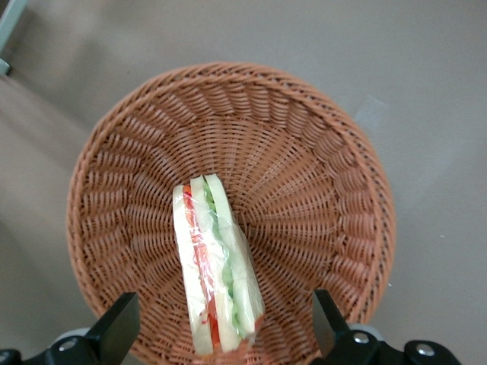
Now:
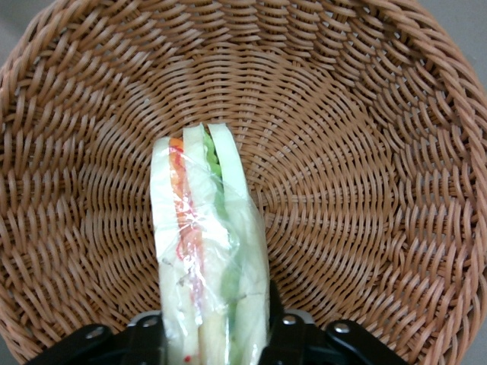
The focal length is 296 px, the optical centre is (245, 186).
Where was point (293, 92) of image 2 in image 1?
[259, 146]
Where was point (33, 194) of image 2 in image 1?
[101, 228]
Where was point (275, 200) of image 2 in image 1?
[254, 218]
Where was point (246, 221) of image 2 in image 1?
[232, 239]
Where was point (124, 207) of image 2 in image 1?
[157, 230]
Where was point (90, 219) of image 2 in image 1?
[136, 240]
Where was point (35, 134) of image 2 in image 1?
[99, 192]
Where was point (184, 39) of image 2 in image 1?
[184, 118]
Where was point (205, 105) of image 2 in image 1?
[203, 158]
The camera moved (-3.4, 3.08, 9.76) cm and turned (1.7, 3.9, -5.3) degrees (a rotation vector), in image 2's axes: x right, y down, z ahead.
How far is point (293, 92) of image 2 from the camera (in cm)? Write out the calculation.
Match in image 1: (259, 146)
Lens distortion: small
Corrected for the turn = (259, 146) rotated by (-1.7, -3.9, 5.3) degrees = (242, 155)
Shift in y = 155 − 92 = 63 px
Pixels from centre = 155 − 186 = -31 px
Depth = (focal length × move down − pixels from centre × move ahead) ÷ shift = (296 × 3.08 − (-31) × 9.76) ÷ 63 = (911.68 − (-302.56)) ÷ 63 = 1214.24 ÷ 63 = 19.3 cm
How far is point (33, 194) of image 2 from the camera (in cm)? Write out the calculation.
Match in image 1: (101, 228)
Lens distortion: small
Corrected for the turn = (101, 228) rotated by (-1.7, -3.9, 5.3) degrees = (71, 224)
Shift in x = 71 − 33 = 38 px
Pixels from centre = 71 − 245 = -174 px
Depth = (focal length × move right − pixels from centre × move ahead) ÷ shift = (296 × (-3.4) − (-174) × 9.76) ÷ 38 = (-1006.4 − (-1698.24)) ÷ 38 = 691.84 ÷ 38 = 18.2 cm
